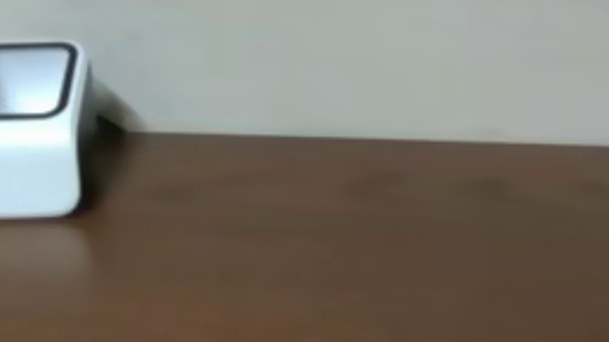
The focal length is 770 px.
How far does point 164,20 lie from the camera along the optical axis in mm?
594

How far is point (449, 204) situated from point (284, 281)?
14.7 centimetres

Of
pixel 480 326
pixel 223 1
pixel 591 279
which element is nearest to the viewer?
pixel 480 326

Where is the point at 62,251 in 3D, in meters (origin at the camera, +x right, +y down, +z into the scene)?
(-0.151, 0.050, 0.470)

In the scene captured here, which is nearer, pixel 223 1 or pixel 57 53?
pixel 57 53

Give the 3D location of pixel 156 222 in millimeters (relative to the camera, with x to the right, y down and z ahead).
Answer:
(-98, 35, 502)

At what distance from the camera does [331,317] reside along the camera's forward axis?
412 mm

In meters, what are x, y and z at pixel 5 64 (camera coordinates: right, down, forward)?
(-0.205, -0.073, 0.524)

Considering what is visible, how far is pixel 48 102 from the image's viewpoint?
1.632 ft

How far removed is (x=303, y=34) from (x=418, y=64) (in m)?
0.091

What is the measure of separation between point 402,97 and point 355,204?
0.392ft

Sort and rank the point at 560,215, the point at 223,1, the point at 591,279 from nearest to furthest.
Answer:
1. the point at 591,279
2. the point at 560,215
3. the point at 223,1

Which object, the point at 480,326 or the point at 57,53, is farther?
the point at 57,53

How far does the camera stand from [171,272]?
1.474 feet

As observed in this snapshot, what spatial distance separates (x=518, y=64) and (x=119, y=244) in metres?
0.323

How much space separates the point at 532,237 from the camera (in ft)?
1.608

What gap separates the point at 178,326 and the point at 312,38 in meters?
0.275

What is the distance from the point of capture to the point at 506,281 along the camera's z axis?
1.452ft

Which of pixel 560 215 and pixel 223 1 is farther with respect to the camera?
pixel 223 1

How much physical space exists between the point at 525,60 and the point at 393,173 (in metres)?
0.131

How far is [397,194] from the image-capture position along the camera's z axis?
0.540 meters

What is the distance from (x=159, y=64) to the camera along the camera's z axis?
24.02 inches

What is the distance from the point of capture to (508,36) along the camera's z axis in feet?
1.906
